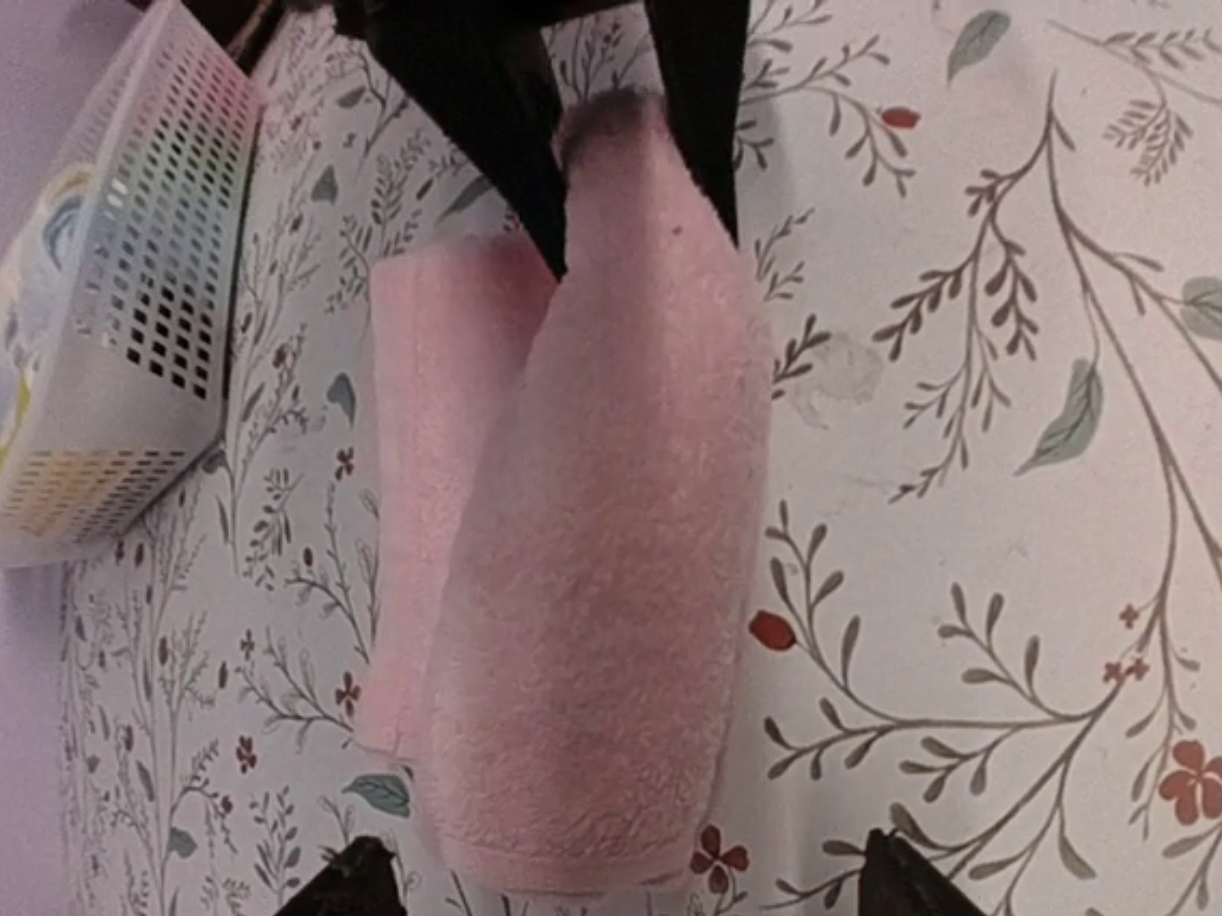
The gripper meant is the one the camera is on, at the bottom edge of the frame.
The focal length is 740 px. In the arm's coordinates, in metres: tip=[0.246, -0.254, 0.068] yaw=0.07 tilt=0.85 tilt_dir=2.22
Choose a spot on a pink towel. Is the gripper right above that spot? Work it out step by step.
Pink towel: pixel (570, 716)
Spot straight below the gripper: (791, 805)
Gap right in the image ≈ -0.016 m
Gap up in the image ≈ 0.022 m
Image right, in the arm's axes = (cos(yaw), sin(yaw)) = (cos(0.07), sin(0.07)) = (0.998, 0.070)
Image up, in the arm's axes = (-sin(yaw), cos(yaw)) = (-0.070, 0.998)
Move = gap right × image right + gap up × image up = -0.016 × (0.998, 0.070) + 0.022 × (-0.070, 0.998) = (-0.018, 0.021) m
Goal = tip + move = (0.246, -0.254) + (-0.018, 0.021) = (0.228, -0.233) m
Distance to move = √((-0.018)² + 0.021²) = 0.028 m
Lined up (within 0.02 m)? 0.028 ≥ 0.02, so no
